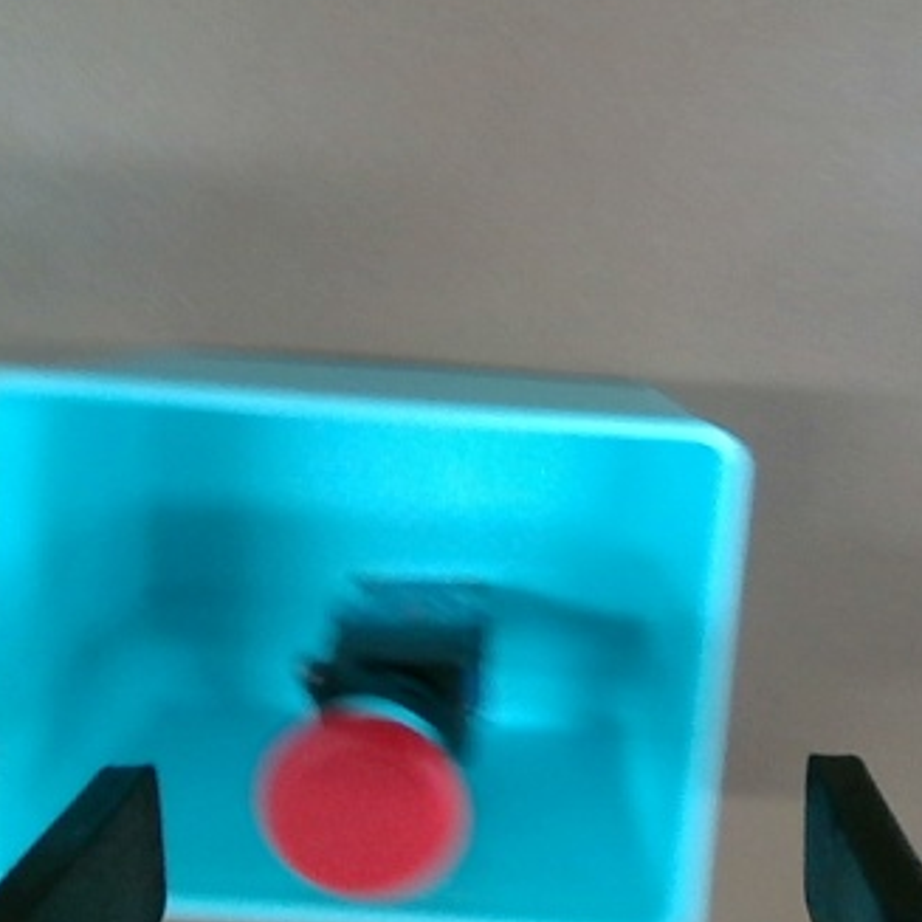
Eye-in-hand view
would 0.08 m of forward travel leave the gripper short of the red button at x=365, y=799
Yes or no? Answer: no
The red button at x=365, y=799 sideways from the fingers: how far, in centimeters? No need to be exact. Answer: My estimate is 3 cm left.
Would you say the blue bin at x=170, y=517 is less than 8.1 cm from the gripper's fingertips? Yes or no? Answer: no
